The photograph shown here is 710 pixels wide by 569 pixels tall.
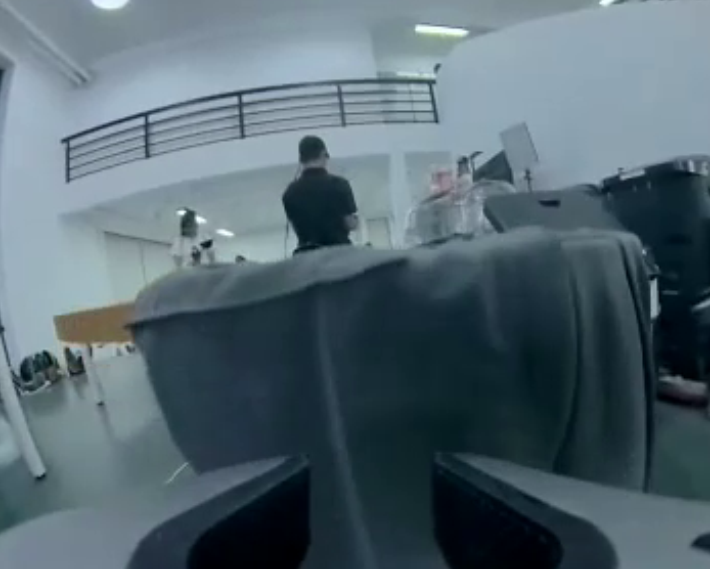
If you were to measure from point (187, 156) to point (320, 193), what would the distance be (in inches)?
134.23

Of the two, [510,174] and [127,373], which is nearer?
[510,174]

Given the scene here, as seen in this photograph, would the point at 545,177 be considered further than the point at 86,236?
No

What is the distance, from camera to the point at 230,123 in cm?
423.0

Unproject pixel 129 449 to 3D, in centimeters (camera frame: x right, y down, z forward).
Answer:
(-122.4, 86.7, 134.0)

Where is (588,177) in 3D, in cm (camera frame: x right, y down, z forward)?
(187.6, -90.2, 208.5)

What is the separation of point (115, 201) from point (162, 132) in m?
1.28

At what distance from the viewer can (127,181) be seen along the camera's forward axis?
3983 mm

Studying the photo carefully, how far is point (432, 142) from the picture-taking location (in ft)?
14.38

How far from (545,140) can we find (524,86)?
62.8 centimetres

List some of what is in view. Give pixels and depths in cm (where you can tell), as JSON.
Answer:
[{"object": "grey cloth", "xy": [408, 346]}, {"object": "person", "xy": [316, 205], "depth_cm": 182.8}]

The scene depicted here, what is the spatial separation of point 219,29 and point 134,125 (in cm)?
207.2

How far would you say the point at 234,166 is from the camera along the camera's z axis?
13.575ft

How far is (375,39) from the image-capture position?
4959 mm

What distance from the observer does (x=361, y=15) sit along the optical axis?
435.3 cm

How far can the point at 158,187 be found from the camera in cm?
406.2

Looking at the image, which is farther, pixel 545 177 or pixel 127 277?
pixel 127 277

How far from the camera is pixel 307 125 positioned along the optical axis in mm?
4377
